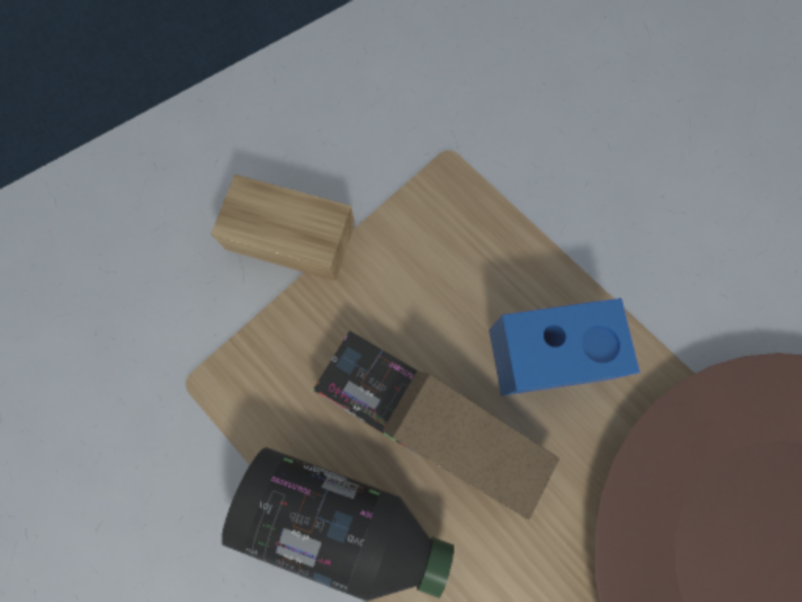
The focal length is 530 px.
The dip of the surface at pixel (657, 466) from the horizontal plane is 17°.
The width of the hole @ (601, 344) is 2.3 cm.
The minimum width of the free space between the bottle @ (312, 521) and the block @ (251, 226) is 12.0 cm.
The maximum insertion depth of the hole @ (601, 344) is 0.5 cm.
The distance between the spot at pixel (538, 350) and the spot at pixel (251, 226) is 20.3 cm.
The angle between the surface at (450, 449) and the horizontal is 21°.
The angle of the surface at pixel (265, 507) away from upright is 83°.
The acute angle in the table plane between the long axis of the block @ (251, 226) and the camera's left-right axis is 16°.
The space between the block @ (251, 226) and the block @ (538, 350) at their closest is 11.4 cm.
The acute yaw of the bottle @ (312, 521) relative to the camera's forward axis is 71°.
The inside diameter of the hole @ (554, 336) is 1.4 cm.
